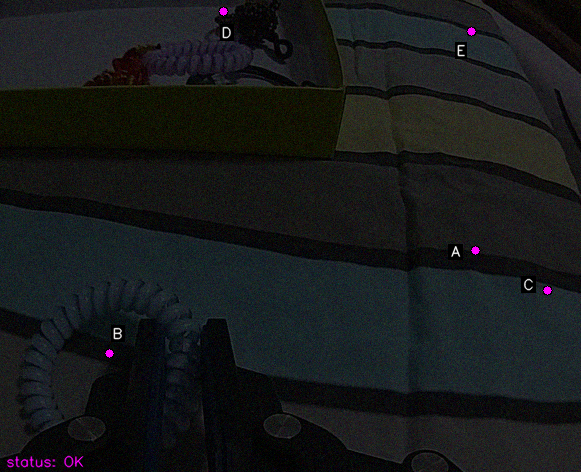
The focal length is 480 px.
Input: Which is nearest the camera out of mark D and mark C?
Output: mark C
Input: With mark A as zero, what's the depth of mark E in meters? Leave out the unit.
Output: 0.124
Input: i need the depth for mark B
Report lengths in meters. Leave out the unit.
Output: 0.131
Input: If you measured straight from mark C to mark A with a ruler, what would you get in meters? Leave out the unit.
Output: 0.033
